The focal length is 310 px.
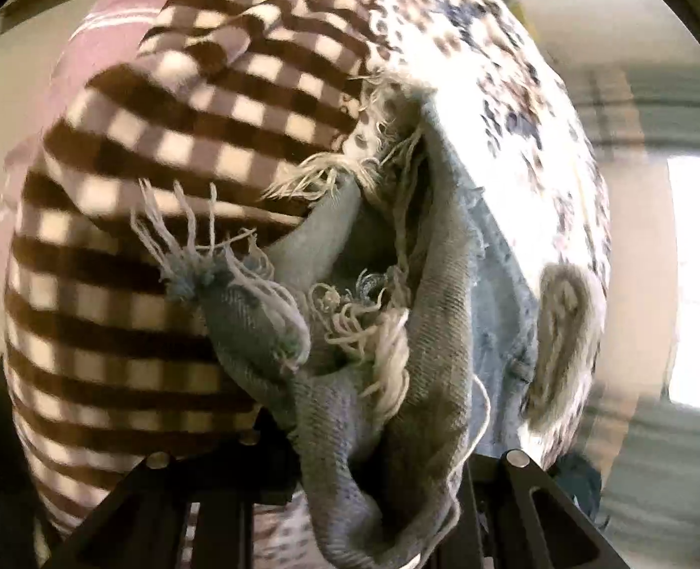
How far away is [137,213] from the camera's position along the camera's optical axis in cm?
11.6

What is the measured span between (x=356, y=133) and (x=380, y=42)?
10.6 cm

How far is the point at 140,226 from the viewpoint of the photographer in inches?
4.59

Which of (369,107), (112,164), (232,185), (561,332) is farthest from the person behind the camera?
(561,332)

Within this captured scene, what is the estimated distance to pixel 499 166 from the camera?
0.34m

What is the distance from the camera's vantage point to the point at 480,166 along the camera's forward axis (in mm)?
305

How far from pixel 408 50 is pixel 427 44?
0.143ft

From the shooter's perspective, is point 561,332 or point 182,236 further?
point 561,332

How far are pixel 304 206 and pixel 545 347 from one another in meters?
0.52

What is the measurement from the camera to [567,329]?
1.414 ft

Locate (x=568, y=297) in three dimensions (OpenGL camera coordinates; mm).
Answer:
(383, -18, -438)

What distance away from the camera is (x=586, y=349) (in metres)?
0.40

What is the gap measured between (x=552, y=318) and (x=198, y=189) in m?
0.56

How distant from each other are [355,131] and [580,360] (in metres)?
0.50

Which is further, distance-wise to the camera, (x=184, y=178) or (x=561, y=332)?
(x=561, y=332)

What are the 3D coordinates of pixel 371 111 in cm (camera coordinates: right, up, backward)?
(1.5, 11.4, -18.0)

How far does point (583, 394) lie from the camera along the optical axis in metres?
1.06

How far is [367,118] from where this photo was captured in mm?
180

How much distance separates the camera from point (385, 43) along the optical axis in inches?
7.72

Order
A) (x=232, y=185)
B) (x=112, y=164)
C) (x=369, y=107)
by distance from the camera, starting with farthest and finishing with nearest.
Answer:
(x=369, y=107), (x=232, y=185), (x=112, y=164)

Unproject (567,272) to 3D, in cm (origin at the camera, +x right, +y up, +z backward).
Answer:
(38.3, 2.4, -44.2)

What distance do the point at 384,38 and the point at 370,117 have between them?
100 millimetres

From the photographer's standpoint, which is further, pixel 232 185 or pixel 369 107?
pixel 369 107
